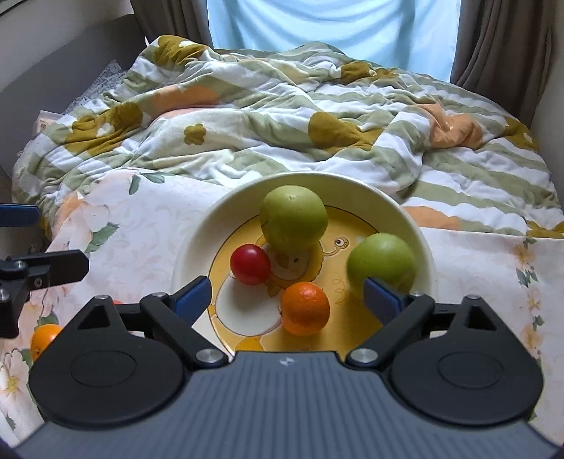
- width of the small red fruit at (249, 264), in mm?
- 31 millimetres
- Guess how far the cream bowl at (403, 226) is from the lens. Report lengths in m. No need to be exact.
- 0.20 metres
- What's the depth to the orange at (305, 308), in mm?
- 157 millimetres
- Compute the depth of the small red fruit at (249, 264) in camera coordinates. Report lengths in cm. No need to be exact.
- 19 centimetres
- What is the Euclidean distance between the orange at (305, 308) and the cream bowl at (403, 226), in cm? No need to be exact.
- 11 centimetres
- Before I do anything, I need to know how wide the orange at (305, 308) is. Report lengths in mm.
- 32 millimetres
